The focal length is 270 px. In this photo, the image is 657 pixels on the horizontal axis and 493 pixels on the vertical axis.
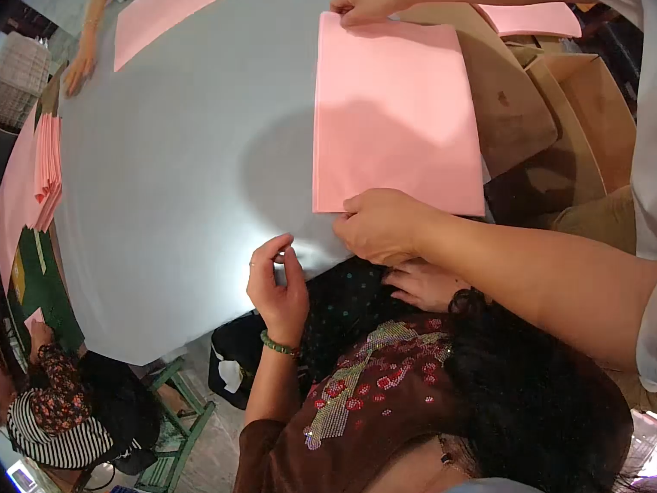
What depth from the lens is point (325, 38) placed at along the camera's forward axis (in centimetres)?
32.8

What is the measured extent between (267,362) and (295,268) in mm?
141

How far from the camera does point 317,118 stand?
1.132 ft

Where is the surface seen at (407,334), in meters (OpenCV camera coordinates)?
(0.095, 0.108, 0.301)

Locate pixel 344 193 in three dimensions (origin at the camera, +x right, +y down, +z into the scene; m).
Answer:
(0.020, -0.070, 0.343)

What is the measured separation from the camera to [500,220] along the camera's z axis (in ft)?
2.498

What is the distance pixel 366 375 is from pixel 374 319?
141mm

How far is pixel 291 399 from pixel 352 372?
0.125 m

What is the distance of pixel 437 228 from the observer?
0.222m

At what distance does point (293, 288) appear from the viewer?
1.005 ft

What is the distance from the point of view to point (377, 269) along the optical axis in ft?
1.319

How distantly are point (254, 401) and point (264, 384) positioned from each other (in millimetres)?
44

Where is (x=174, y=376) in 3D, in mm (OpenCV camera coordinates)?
(-586, 482, 788)

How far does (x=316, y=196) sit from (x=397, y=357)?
0.225 m

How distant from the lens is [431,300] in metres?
0.331

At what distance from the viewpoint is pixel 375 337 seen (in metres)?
0.327

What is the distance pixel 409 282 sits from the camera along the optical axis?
34.7 cm
